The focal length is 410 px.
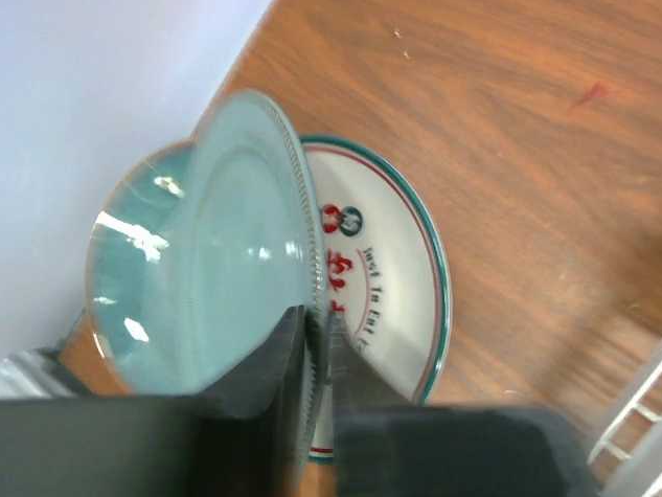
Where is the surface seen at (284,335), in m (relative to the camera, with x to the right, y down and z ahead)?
(-0.013, 0.024, 0.115)

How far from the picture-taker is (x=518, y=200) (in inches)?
10.43

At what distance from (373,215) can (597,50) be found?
0.180 metres

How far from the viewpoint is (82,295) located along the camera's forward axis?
0.397 meters

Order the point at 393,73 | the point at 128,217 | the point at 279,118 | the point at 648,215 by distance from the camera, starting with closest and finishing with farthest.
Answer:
the point at 279,118 < the point at 648,215 < the point at 393,73 < the point at 128,217

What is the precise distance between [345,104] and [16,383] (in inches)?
15.26

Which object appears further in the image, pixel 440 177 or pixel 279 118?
pixel 440 177

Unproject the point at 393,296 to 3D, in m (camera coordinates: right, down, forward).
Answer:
(0.035, 0.027, 0.229)

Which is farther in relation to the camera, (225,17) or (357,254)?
(225,17)

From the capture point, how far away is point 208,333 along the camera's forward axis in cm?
25.3

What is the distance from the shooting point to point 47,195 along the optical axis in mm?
302

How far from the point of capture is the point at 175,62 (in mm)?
319

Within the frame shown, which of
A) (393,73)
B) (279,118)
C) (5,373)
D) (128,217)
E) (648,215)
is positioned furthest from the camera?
(5,373)

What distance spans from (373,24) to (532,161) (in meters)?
0.149

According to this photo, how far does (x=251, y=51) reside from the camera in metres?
0.322

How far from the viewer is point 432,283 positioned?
0.213 meters

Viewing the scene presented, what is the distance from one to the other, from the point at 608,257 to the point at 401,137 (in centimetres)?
15.5

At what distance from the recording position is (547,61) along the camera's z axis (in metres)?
0.261

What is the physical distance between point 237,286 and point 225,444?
0.176 meters

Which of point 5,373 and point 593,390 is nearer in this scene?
point 593,390

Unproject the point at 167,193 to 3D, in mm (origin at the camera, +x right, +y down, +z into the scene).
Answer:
(-125, -42, 314)

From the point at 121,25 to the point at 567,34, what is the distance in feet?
0.956

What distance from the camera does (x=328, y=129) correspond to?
303 millimetres
